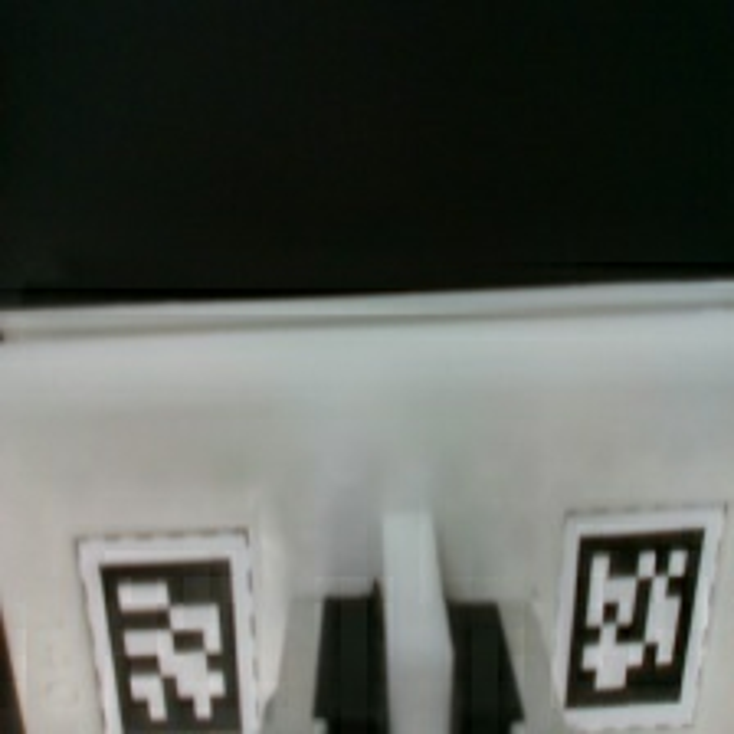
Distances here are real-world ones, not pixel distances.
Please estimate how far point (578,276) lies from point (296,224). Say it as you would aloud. Forty-eight millimetres
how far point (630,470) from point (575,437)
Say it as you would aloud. Eight millimetres
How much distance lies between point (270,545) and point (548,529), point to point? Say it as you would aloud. Thirty-nine millimetres
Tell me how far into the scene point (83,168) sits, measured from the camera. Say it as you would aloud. Eighty-two millimetres
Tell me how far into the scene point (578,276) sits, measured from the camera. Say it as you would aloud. Eighty-nine millimetres
